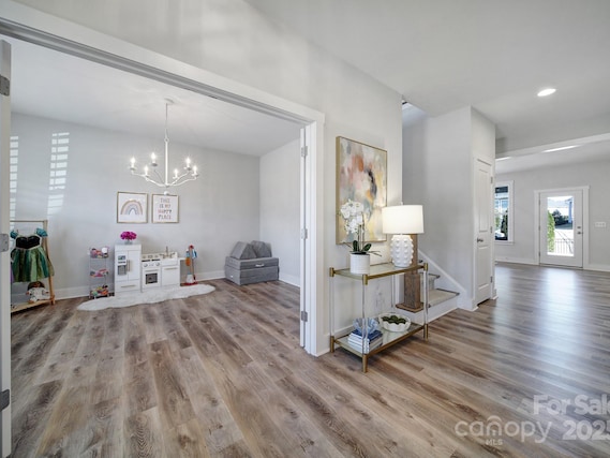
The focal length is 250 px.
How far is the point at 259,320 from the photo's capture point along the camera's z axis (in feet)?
9.81

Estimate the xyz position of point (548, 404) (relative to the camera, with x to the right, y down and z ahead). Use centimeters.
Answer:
(156, 113, 160)

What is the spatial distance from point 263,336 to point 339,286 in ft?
3.15

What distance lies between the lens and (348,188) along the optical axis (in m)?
2.44

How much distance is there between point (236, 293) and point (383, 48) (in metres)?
3.82

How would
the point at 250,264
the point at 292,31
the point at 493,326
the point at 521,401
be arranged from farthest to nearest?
the point at 250,264 > the point at 493,326 > the point at 292,31 > the point at 521,401

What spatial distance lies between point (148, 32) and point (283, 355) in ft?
8.19

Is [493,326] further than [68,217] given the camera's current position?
No

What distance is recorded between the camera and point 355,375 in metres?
1.90

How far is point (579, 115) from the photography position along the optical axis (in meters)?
3.67

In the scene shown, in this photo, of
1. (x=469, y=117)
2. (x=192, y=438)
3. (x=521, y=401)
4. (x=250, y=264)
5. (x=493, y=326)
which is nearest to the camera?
(x=192, y=438)

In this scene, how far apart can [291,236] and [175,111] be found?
9.27ft

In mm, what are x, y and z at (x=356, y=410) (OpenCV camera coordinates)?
(320, 1131, 1544)

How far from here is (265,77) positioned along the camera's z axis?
1.91 m

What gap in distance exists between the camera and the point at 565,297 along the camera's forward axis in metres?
3.90

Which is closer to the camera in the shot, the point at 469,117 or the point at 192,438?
the point at 192,438

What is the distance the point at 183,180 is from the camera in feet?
15.8

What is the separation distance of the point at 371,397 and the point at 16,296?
469cm

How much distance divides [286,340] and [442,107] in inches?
142

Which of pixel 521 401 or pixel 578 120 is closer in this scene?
pixel 521 401

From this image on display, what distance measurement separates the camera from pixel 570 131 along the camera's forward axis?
3930 mm

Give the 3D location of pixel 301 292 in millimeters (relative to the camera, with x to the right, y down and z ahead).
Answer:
(-33, 593, 2308)

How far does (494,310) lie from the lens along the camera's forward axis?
3347 mm
